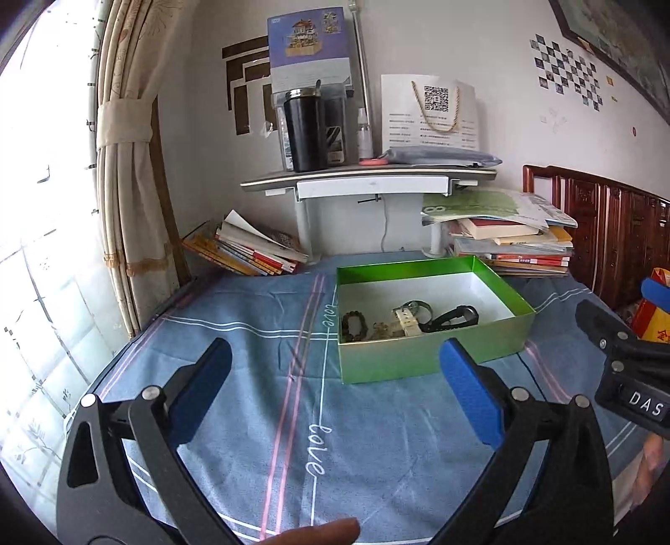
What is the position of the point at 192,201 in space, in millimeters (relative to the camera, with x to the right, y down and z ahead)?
(-399, -183, 629)

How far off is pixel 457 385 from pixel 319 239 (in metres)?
0.662

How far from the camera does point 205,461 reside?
0.645 ft

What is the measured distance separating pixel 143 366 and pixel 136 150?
1.341 ft

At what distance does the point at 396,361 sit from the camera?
28.8 cm

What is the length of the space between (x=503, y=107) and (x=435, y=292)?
599 mm

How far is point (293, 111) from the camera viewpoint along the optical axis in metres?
0.388

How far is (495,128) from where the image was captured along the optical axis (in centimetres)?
55.8

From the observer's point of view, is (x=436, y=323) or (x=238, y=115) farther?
(x=238, y=115)

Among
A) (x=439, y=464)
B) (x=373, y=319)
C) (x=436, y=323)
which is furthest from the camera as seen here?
(x=373, y=319)

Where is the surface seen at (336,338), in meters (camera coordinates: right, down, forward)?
(0.002, 0.114, 0.392)

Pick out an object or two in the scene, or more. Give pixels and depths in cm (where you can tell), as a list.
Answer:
- small white riser shelf [369,178]: 38.0 cm
- black watch [452,319]: 39.3 cm
- green box [419,363]: 29.1 cm
- cream watch strap [408,323]: 32.3 cm
- black tumbler [305,130]: 40.4 cm
- dark bead bracelet [354,327]

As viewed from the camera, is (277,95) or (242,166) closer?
(277,95)

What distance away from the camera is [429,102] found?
44.8 centimetres

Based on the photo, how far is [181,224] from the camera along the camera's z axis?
1.903 feet

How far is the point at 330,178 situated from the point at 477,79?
58.3cm

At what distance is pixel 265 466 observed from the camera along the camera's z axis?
200 millimetres

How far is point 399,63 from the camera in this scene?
20.21 inches
